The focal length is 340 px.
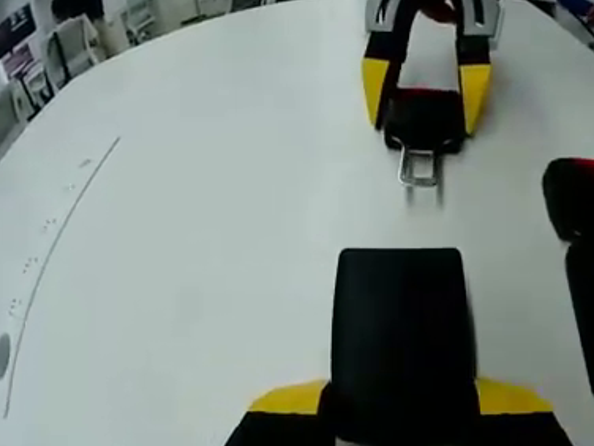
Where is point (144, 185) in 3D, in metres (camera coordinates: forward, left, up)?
(0.248, 0.125, 0.028)

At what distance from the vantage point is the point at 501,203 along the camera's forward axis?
15.5 cm

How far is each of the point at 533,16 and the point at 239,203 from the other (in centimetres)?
51.6

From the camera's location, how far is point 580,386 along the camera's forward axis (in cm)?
8.7

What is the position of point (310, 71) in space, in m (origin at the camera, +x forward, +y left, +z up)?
(0.303, -0.006, 0.145)

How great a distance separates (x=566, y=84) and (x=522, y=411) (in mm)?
306

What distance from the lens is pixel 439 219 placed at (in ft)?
0.525

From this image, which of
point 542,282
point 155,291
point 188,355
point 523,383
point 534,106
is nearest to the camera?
point 523,383

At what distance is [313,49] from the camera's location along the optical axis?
0.342 metres

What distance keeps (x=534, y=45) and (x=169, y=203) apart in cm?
41.3

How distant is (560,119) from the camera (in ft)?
0.614

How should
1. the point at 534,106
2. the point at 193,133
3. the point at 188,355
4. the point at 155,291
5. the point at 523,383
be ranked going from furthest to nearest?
the point at 193,133 > the point at 534,106 > the point at 155,291 > the point at 188,355 > the point at 523,383

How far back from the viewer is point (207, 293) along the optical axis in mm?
169

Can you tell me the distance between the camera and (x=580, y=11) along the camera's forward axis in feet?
3.954

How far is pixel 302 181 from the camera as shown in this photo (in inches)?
7.97

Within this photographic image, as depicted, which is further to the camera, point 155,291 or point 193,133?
point 193,133

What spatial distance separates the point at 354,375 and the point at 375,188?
11.3 centimetres

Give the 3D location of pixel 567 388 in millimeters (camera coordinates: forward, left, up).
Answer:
(89, -103, -70)

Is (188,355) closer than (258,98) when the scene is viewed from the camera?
Yes

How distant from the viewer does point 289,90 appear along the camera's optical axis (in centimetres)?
28.4

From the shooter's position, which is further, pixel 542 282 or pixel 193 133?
pixel 193 133

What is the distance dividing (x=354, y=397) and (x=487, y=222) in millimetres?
114

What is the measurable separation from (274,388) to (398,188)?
0.403ft
